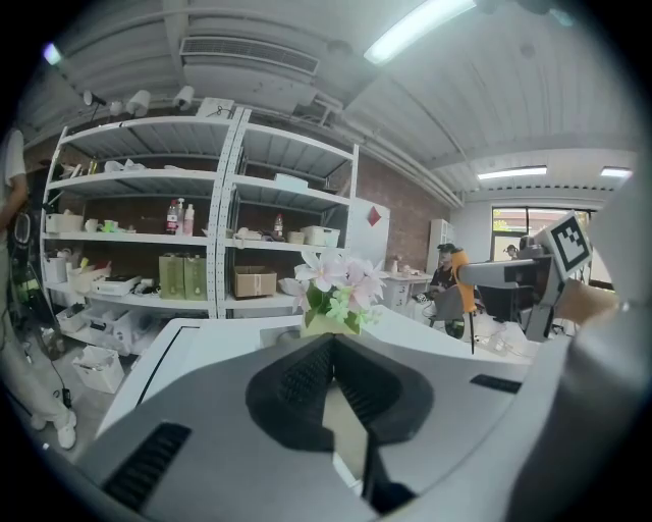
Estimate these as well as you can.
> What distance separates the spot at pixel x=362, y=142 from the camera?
1.70 meters
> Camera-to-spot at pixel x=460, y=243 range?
3.44 meters
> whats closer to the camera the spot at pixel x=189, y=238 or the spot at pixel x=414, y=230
the spot at pixel x=189, y=238
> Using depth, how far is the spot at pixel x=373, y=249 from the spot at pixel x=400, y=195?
1.69 meters
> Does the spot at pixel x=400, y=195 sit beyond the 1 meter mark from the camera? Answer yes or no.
yes
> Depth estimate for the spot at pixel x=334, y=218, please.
1.53 meters
